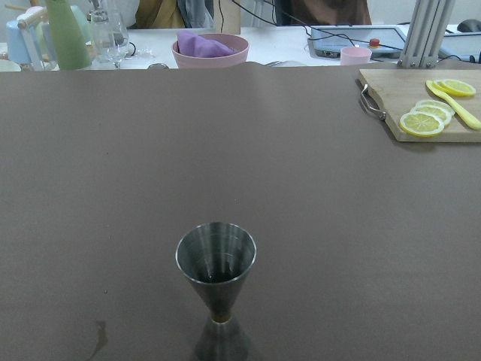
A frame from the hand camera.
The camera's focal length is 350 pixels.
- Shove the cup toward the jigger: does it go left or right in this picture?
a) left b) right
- a
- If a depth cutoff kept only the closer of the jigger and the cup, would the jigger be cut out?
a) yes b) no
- b
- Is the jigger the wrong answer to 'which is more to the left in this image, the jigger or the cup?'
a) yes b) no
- b
